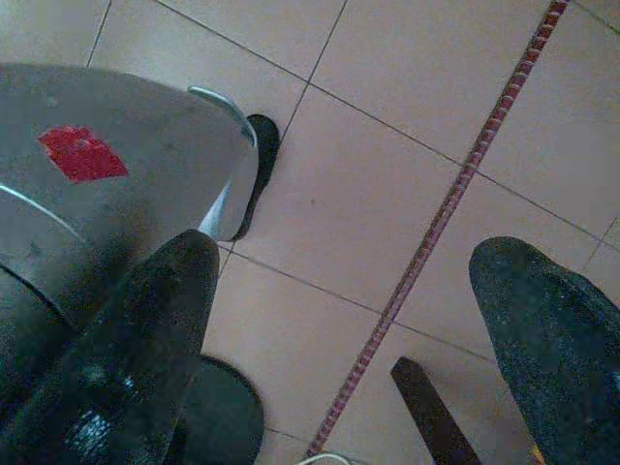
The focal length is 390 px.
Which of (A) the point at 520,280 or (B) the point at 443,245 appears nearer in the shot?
(A) the point at 520,280

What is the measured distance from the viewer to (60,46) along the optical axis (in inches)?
21.71

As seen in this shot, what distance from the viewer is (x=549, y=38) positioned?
60.2cm

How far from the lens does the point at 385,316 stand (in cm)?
71.0

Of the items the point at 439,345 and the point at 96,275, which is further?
the point at 439,345

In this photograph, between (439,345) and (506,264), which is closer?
(506,264)

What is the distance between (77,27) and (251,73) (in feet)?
0.808

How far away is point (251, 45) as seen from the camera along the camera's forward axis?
0.571 m

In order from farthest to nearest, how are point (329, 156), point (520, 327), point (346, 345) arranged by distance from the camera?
point (346, 345)
point (329, 156)
point (520, 327)

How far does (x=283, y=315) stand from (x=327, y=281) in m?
0.099

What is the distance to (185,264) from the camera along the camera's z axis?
0.255 feet

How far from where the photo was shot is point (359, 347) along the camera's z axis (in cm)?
71.9

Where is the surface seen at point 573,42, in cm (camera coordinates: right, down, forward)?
(41.0, -28.5, 60.3)

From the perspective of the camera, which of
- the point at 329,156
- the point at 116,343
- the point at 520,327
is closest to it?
the point at 116,343

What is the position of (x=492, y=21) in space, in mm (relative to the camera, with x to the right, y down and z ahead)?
(276, -307, 586)

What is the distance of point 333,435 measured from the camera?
2.478 feet

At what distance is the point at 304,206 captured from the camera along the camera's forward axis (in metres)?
0.645

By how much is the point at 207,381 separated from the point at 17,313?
0.693m

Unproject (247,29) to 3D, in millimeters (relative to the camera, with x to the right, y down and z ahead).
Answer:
(-88, -284, 563)

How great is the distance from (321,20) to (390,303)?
1.563 feet

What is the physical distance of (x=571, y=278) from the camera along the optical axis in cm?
7.2

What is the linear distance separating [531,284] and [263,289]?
2.027ft

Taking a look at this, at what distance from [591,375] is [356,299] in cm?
64.5
